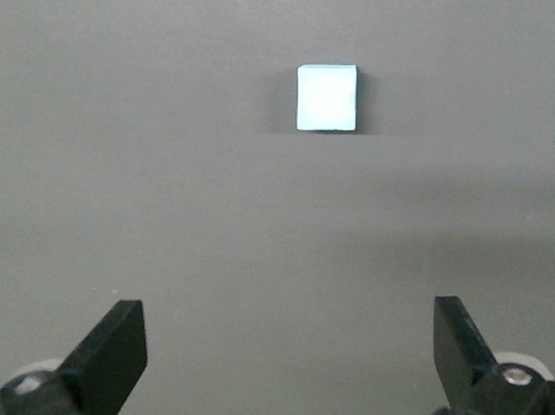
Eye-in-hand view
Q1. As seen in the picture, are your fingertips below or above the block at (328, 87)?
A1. In the picture, the fingertips are below the block at (328, 87).

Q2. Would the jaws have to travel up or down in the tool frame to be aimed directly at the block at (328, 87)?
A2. Move up.

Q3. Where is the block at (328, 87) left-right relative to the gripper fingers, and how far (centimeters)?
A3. Just about 1.5 cm right.

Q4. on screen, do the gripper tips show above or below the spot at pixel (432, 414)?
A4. In the frame, the gripper tips are above the spot at pixel (432, 414).

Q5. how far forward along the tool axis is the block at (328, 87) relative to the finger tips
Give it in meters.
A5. About 0.358 m, forward only.

